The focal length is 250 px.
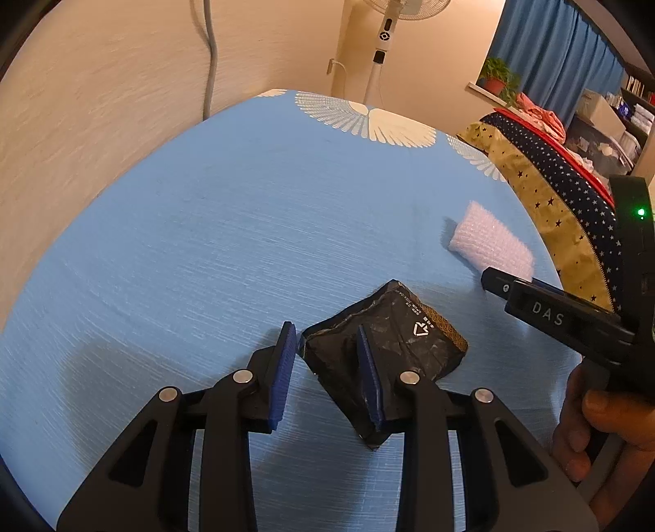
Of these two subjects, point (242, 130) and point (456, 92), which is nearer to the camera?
point (242, 130)

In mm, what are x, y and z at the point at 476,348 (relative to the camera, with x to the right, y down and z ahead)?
(99, 54, 141)

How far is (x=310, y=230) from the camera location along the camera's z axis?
17.6 centimetres

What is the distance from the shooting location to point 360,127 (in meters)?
0.35

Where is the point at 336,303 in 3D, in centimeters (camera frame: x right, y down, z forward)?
(0.5, 2.1, 14.4)

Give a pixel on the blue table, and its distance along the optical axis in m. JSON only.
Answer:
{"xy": [184, 245], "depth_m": 0.145}

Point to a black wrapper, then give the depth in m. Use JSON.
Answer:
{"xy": [393, 332], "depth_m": 0.135}

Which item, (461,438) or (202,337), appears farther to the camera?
(202,337)

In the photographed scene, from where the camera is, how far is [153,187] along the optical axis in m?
0.17

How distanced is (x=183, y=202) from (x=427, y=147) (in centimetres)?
35.8

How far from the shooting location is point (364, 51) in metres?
0.99

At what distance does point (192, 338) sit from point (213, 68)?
0.32m

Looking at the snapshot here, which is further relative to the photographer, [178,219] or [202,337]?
[178,219]

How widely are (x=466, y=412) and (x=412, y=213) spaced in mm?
186

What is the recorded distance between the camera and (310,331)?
0.414ft

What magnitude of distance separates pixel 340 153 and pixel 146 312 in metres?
0.25

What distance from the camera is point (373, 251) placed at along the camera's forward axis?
0.18m

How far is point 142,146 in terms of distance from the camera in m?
0.18

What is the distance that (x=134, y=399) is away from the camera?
8.2cm
